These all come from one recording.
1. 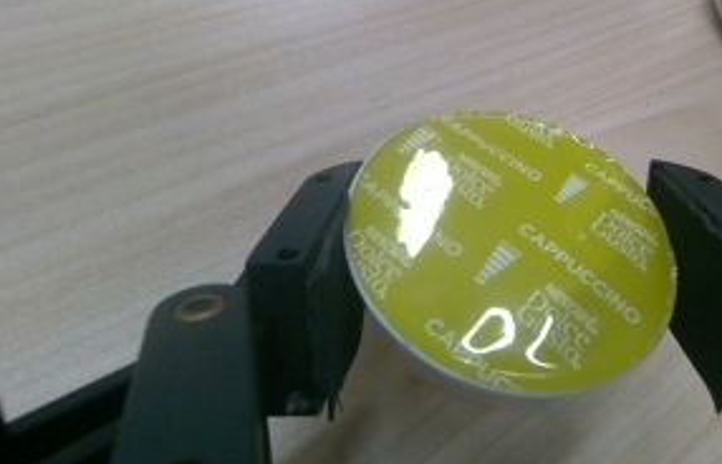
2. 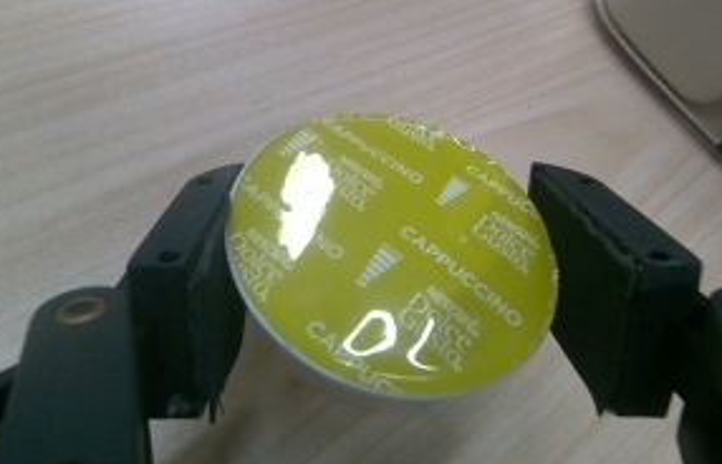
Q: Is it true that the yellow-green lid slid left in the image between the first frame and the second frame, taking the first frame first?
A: yes
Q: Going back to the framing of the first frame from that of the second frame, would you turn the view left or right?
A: left
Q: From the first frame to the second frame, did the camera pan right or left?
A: right
